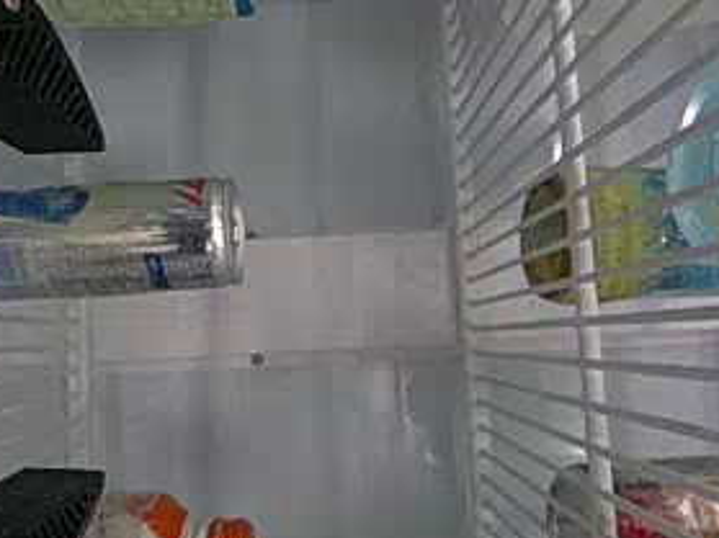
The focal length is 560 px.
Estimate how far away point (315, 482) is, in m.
0.406
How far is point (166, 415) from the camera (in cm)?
41.0
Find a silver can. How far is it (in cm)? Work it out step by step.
Location: (117, 238)
Edge pixels: (87, 187), (93, 295)
Size in the image = sqrt((93 - 87)^2 + (295 - 187)^2) = 108 px
Real size ≈ 4.9 cm
Distance from the camera = focal length * real size / size in the image = 560 * 4.9 / 108 = 25.4 cm
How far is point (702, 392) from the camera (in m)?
0.417
